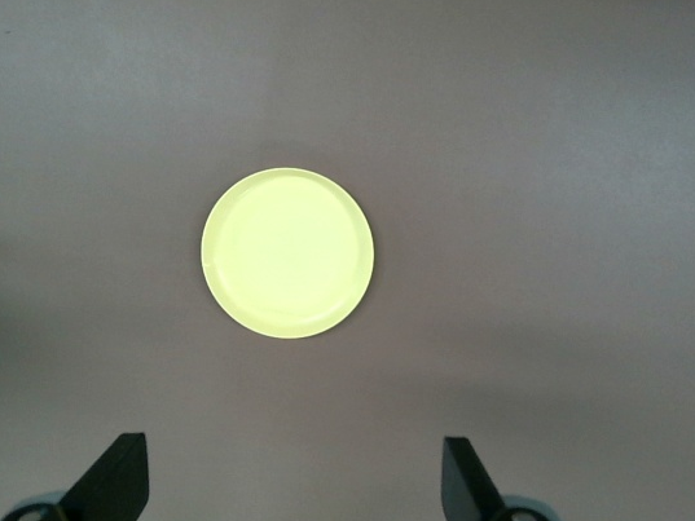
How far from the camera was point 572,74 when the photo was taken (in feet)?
1.72

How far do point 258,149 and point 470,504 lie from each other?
472 millimetres

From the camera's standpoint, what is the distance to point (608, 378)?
578 mm

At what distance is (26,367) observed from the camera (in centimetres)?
57.7

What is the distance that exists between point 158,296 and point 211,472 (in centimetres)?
22.5

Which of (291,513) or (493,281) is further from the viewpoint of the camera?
(291,513)

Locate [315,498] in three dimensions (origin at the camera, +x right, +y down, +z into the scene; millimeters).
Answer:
(-40, 290, 603)

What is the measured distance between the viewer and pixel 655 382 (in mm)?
578

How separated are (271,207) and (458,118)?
0.22 m

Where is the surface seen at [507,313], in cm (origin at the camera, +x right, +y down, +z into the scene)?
(18.0, 6.0, 56.6)

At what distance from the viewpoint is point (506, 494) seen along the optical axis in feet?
1.96

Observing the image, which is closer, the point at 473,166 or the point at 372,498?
the point at 473,166

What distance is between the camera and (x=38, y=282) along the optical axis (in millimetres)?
560

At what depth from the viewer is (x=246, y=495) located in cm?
60.3

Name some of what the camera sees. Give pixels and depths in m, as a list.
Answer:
- table [291,472]: 0.598 m

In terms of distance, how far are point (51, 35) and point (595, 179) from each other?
0.60 meters

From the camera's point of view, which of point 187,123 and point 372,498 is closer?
point 187,123

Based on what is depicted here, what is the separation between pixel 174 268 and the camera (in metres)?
0.56
